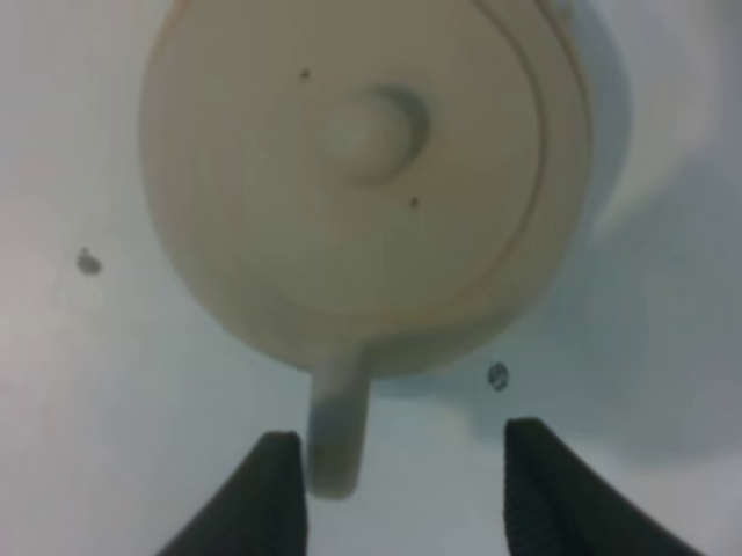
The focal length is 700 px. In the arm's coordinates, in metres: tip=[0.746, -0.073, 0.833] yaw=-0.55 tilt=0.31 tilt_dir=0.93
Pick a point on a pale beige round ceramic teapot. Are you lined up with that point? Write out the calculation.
Pale beige round ceramic teapot: pixel (366, 167)
Spot straight below the gripper: (367, 369)
Offset right in the picture: about -0.001 m
Offset up in the picture: about 0.052 m
Picture right, in the arm's axes = (cos(yaw), sin(yaw)) = (cos(-0.55), sin(-0.55)) = (0.853, -0.523)
Picture up, in the arm's axes = (-sin(yaw), cos(yaw)) = (0.523, 0.853)
Move = offset right * picture right + offset up * picture up = -0.001 * (0.853, -0.523) + 0.052 * (0.523, 0.853) = (0.026, 0.045) m
New position = tip + move = (0.746, -0.073) + (0.026, 0.045) = (0.772, -0.028) m
Length of the move = sqrt(0.026^2 + 0.045^2) = 0.052 m
Lined up (within 0.02 m)? 0.052 >= 0.02, so no
